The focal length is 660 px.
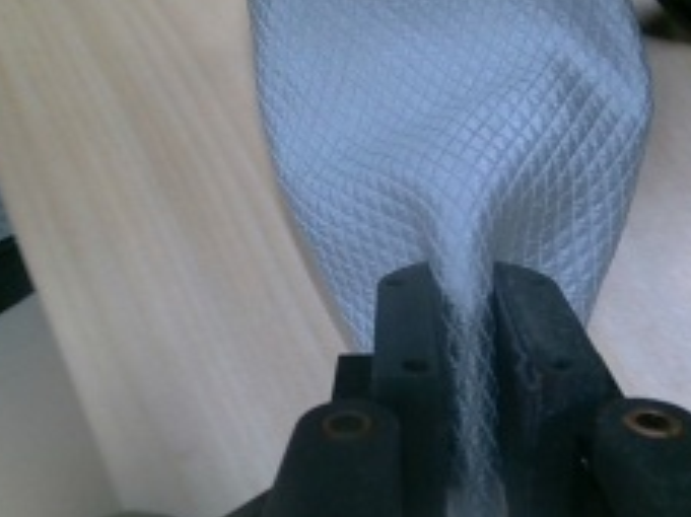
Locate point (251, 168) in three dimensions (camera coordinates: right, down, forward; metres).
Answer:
(-0.022, -0.021, 0.161)

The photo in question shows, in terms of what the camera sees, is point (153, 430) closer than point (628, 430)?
No

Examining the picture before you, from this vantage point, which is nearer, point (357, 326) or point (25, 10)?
point (357, 326)

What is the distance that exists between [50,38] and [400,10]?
121mm

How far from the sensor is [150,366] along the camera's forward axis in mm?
157

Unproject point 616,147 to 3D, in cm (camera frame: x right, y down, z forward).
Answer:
(4.1, -1.7, 9.8)

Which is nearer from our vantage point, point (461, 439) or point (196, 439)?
point (461, 439)

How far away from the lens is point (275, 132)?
0.12 metres

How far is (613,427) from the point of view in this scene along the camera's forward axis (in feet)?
0.21

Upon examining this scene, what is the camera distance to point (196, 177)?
0.541 ft

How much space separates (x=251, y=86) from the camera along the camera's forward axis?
16.6 cm

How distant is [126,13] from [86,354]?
90 mm

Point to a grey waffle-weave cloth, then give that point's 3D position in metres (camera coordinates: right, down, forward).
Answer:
(452,86), at (0.017, -0.027, 0.102)

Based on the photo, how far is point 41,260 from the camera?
17.2 cm

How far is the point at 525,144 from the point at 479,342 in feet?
0.09

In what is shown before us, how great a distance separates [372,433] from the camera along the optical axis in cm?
6.6

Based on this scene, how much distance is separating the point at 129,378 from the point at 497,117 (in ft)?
0.35

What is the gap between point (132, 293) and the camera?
0.16 meters
